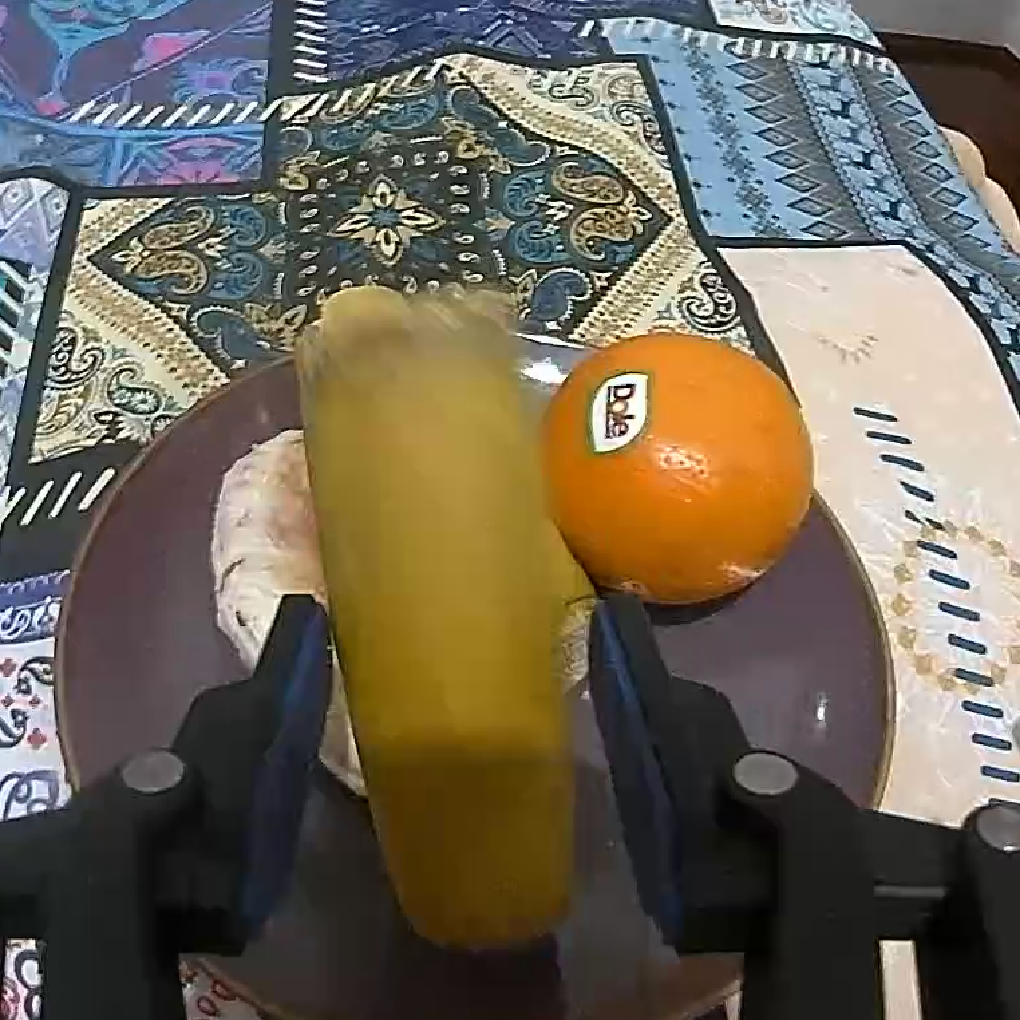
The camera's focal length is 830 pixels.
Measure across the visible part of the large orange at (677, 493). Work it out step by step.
Physical size ≈ 6.1 cm
Edge pixels: (677, 333), (677, 603)
Size in the image = 603 - 333 = 270 px
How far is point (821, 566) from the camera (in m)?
0.198
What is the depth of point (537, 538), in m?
0.115
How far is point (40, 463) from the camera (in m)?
0.213
